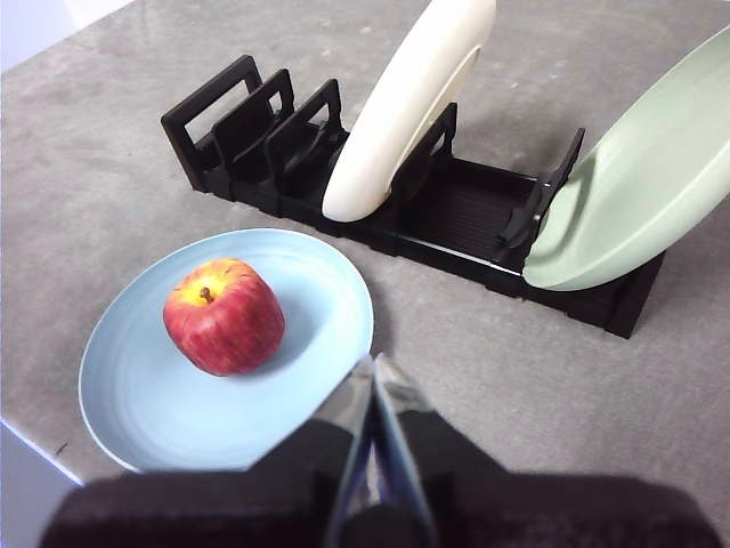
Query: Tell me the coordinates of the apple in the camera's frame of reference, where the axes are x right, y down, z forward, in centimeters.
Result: (-9.1, 2.5, 30.7)
